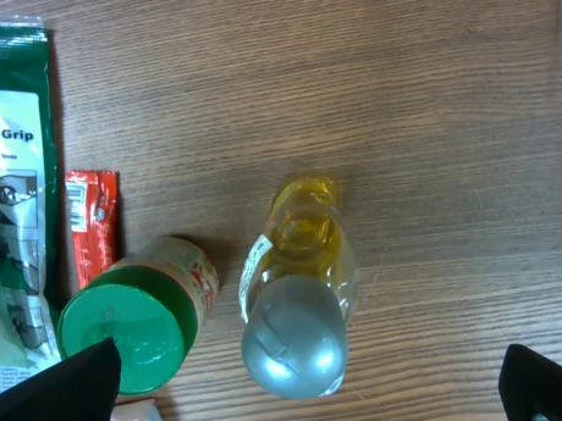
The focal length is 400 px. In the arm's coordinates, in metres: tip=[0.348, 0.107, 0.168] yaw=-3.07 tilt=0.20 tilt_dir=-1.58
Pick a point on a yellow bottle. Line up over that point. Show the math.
Yellow bottle: at (303, 264)
Where the gripper would land: (308, 333)
Offset right in the picture: about -0.001 m
Offset up in the picture: about 0.008 m
Picture right, in the arm's axes = (cos(yaw), sin(yaw)) = (cos(-3.07), sin(-3.07)) = (-0.997, -0.072)
Picture up, in the arm's axes = (-sin(yaw), cos(yaw)) = (0.072, -0.997)
Move = offset right * picture right + offset up * picture up = -0.001 * (-0.997, -0.072) + 0.008 * (0.072, -0.997) = (0.002, -0.008) m
Goal = tip + move = (0.348, 0.107) + (0.002, -0.008) = (0.350, 0.099) m
Length of the move = sqrt(0.002^2 + (-0.008)^2) = 0.008 m
Lined up before moving (within 0.02 m)? 0.008 < 0.02, so yes
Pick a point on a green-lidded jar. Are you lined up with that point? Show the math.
Green-lidded jar: at (132, 330)
Where the gripper would land: (308, 333)
Offset right in the picture: about -0.089 m
Offset up in the picture: about -0.046 m
Picture right, in the arm's axes = (cos(yaw), sin(yaw)) = (cos(-3.07), sin(-3.07)) = (-0.997, -0.072)
Picture up, in the arm's axes = (-sin(yaw), cos(yaw)) = (0.072, -0.997)
Move = offset right * picture right + offset up * picture up = -0.089 * (-0.997, -0.072) + (-0.046) * (0.072, -0.997) = (0.085, 0.052) m
Goal = tip + move = (0.348, 0.107) + (0.085, 0.052) = (0.433, 0.159) m
Length of the move = sqrt(0.085^2 + 0.052^2) = 0.100 m
Lined up (within 0.02 m)? 0.100 >= 0.02, so no
